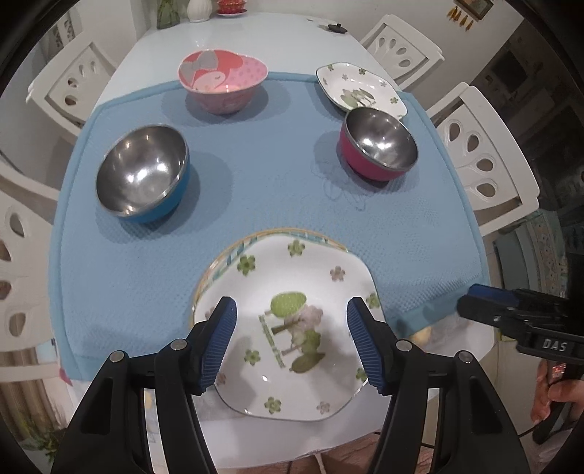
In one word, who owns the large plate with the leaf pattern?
Unknown
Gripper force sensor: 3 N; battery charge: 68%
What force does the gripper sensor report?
3 N
Length of the straight line joining the pink cartoon bowl at (222, 84) and the blue mat at (263, 171), in m?
The distance of the pink cartoon bowl at (222, 84) from the blue mat at (263, 171) is about 0.194 meters.
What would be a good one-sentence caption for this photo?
A robot gripper hovers over bowls and plates set out on a table with white chairs around it.
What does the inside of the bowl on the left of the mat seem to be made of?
It seems to be made of shiny metal, such as stainless steel.
